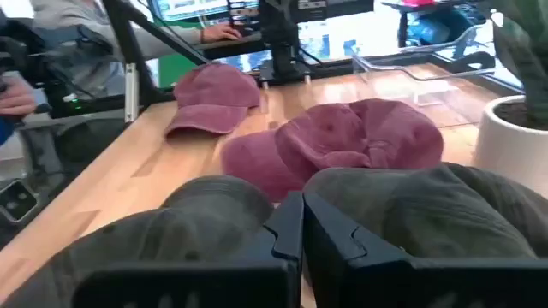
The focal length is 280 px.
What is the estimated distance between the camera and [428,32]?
2.20 m

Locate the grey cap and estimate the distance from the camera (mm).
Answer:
(428, 205), 183 mm

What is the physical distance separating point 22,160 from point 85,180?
1.06 metres

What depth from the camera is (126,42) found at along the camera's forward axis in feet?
2.14

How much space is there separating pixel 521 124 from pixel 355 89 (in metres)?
0.35

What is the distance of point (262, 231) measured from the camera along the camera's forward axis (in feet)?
0.23

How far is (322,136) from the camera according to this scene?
0.37 m

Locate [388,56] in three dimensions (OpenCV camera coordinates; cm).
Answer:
(28.2, -25.2, 70.8)

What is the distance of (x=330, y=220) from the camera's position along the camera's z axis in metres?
0.08

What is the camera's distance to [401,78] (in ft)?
2.02

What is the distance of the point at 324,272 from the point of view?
7.4 cm

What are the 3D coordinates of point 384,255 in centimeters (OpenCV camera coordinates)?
(2.3, 2.2, 5.9)

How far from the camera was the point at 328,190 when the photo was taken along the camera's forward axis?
0.25 metres

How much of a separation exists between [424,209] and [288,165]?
0.17 m

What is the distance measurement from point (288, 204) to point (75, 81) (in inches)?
35.39

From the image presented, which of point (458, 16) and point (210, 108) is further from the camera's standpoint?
point (458, 16)

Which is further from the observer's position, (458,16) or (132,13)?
(458,16)

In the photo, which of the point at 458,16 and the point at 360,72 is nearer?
the point at 360,72
